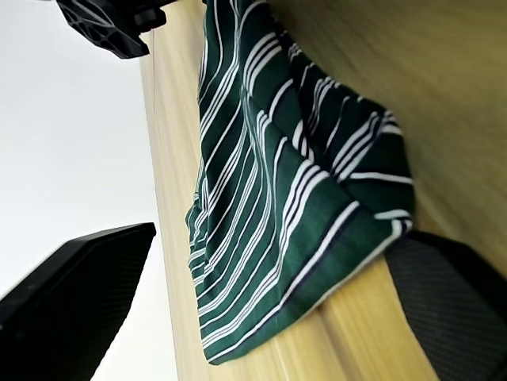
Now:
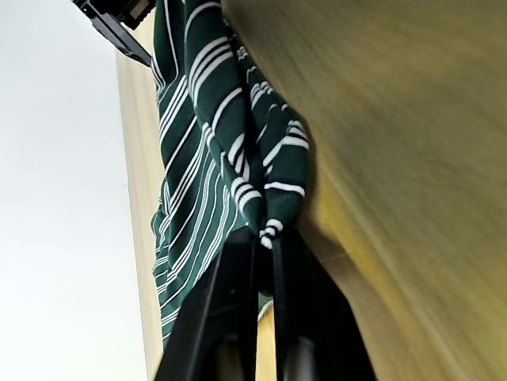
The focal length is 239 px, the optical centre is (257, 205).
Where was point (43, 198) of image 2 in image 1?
[84, 201]
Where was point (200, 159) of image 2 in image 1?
[238, 155]
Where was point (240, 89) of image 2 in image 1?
[292, 80]
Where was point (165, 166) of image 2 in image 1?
[206, 161]
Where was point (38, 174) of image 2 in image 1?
[79, 179]
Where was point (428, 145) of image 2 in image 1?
[488, 121]
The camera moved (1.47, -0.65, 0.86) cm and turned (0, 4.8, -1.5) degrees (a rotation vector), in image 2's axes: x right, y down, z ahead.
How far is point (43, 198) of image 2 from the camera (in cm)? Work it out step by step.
Same point in image 1: (84, 201)
Lens distortion: small
With the camera's turn undone = (84, 201) rotated by (0, -4.8, 1.5) degrees = (52, 196)
Parallax in x = 52 − 43 = 9 px, too small to triangulate
Depth by eye ≈ 55.7 cm
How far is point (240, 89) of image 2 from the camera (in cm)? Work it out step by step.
Same point in image 1: (292, 80)
Lens distortion: small
With the camera's turn undone = (292, 80) rotated by (0, -4.8, 1.5) degrees = (275, 82)
Parallax in x = 275 − 240 = 35 px
Pixels from centre = 275 − 257 = 18 px
Depth = (focal length × move right − pixels from centre × move ahead) / parallax = (239 × 1.47 − 18 × 0.86) / 35 = (351.33 − 15.48) / 35 = 335.85 / 35 = 9.6 cm
